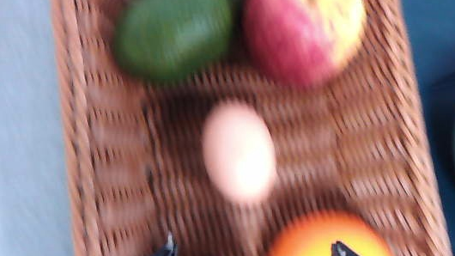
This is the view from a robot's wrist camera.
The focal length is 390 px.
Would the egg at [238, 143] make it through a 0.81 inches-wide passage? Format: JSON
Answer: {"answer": false}
